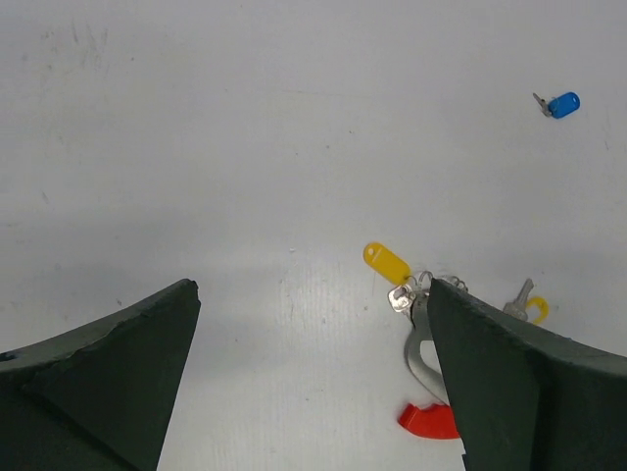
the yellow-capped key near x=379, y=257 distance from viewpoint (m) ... 0.340
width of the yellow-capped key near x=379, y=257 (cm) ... 2.2
